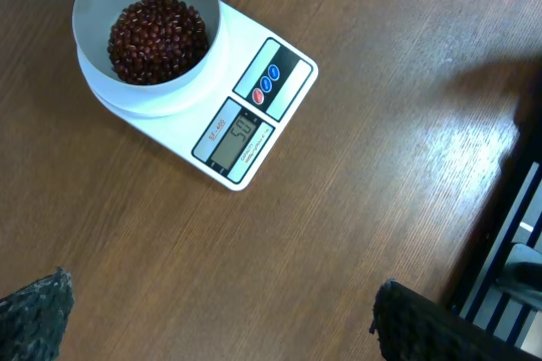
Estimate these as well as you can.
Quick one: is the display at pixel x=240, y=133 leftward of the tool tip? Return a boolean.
false
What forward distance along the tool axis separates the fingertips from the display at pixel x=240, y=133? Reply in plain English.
Along where the gripper points, the separation between its tips and the display at pixel x=240, y=133 is 23.3cm.
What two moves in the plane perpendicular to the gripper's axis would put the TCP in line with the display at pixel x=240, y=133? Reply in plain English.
The in-plane displacement from the gripper axis to the display at pixel x=240, y=133 amounts to 1.2cm to the right and 2.6cm down.
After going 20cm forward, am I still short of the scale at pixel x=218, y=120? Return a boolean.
true
